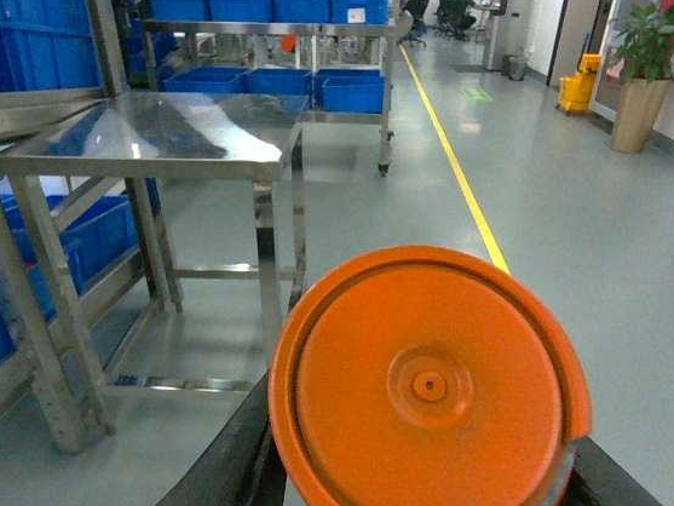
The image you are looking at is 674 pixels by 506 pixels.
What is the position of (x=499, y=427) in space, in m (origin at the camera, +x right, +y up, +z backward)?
(0.023, -0.024, -0.067)

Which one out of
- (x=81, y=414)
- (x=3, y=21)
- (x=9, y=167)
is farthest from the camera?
(x=81, y=414)

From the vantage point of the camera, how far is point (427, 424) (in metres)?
0.068

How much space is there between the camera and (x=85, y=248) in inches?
57.05

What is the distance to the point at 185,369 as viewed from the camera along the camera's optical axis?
5.041 ft

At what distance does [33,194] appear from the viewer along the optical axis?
96.2 cm

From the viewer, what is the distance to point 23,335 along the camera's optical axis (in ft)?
3.399

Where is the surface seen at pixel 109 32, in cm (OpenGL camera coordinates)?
(-62.3, 60.6, -134.3)

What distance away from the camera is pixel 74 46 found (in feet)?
4.314

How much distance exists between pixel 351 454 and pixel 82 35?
1.572m

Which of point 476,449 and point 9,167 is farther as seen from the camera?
point 9,167

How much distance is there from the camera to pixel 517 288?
0.239ft

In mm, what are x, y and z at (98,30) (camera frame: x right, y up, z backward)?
(-643, 600, -1323)

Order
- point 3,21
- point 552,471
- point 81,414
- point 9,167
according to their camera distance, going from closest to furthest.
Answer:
point 552,471
point 9,167
point 3,21
point 81,414

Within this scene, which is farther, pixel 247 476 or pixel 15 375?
pixel 15 375

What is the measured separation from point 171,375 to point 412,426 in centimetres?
158.2

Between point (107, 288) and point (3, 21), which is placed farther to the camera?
point (107, 288)

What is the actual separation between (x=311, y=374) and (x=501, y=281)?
0.031 metres

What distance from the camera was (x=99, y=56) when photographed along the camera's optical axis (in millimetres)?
1355

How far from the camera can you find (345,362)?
0.228 feet

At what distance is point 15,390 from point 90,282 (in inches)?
17.45
